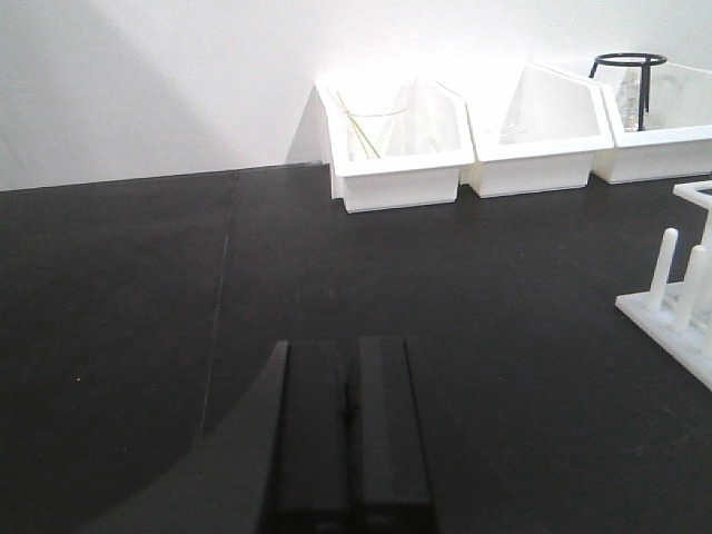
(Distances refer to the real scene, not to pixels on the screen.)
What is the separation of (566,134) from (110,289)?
1.813ft

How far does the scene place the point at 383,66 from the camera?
78.2 cm

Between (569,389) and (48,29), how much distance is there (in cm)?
73.2

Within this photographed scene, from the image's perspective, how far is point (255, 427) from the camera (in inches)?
3.28

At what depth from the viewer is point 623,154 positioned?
2.109 ft

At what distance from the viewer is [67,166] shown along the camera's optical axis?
0.787 meters

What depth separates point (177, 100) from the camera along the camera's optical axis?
30.26 inches

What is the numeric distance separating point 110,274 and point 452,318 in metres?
0.334

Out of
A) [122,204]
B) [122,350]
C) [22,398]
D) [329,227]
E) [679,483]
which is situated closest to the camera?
[679,483]

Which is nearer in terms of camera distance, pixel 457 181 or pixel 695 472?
pixel 695 472

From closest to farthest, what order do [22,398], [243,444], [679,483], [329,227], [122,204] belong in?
[243,444] < [679,483] < [22,398] < [329,227] < [122,204]

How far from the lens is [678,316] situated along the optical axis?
0.392 meters

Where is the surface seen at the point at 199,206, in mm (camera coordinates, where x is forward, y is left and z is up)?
(691, 180, 47)

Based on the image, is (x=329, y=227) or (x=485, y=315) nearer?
(x=485, y=315)

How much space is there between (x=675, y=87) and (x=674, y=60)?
151mm

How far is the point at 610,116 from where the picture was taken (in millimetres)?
630

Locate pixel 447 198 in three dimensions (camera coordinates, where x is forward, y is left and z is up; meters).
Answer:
(0.649, -0.124, 0.053)

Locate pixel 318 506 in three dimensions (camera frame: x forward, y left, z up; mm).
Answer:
(73, 3, -35)

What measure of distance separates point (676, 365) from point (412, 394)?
36.1 cm

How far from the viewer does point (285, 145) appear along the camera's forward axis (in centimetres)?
81.6

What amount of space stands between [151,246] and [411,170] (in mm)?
294

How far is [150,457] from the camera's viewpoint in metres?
0.334

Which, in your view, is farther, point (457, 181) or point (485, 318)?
point (457, 181)
